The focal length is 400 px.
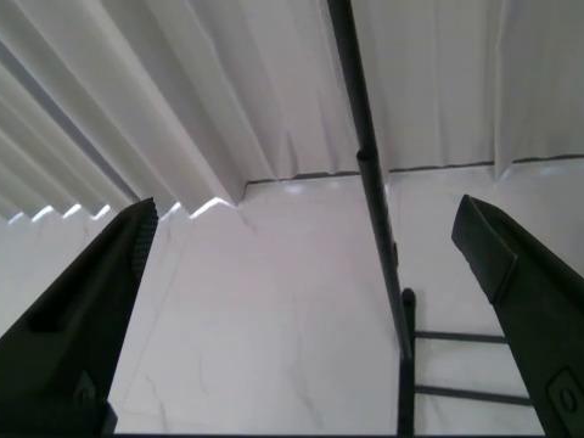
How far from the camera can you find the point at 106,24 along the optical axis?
39.45 inches

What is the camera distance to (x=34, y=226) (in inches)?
70.02

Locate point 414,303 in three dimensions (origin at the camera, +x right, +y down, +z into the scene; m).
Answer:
(0.336, 0.235, 1.108)

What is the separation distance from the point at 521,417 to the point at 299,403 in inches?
20.19

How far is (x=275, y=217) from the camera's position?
1.440 metres

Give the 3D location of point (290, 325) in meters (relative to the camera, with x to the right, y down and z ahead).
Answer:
(-0.007, 0.317, 1.175)

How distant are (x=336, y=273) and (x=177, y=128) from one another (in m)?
0.683

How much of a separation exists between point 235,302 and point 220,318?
0.067 meters

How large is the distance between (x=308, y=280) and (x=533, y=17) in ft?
2.936

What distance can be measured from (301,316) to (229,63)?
77.3 cm

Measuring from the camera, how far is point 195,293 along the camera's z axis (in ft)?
4.371

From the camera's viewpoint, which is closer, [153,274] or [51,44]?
[51,44]

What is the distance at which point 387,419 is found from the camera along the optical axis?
0.963 meters

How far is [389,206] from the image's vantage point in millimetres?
1339

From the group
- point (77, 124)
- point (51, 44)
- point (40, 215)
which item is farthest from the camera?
point (40, 215)

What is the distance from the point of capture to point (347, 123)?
1242 millimetres

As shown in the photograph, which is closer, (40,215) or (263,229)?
(263,229)

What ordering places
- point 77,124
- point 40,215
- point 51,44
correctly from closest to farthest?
point 51,44, point 77,124, point 40,215

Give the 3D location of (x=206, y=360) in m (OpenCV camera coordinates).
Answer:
(-0.259, 0.428, 1.178)

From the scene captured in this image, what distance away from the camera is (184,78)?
1.204 meters

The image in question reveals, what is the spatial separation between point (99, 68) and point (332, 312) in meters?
0.974

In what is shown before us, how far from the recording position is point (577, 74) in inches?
41.84
